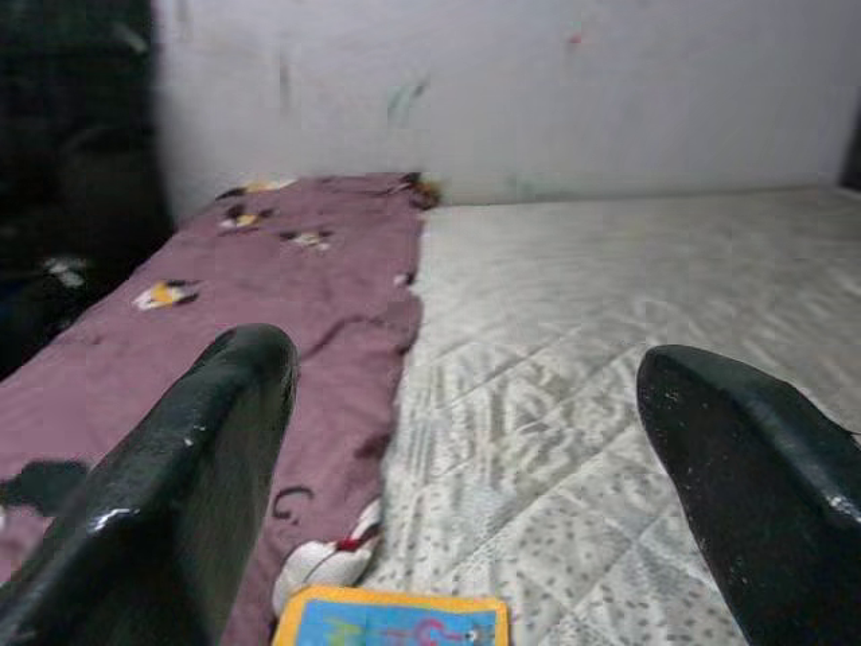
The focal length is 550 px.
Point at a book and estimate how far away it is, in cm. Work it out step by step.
Position in the image: (392, 622)
Edge pixels: (281, 615), (509, 615)
Apparent size = 509 − 281 = 228 px
Real size ≈ 18.7 cm
Depth = focal length × real size ÷ apparent size = 550 × 18.7 ÷ 228 = 45.1 cm
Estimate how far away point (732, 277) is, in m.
0.981
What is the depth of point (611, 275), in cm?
101.8
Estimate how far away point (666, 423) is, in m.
0.091
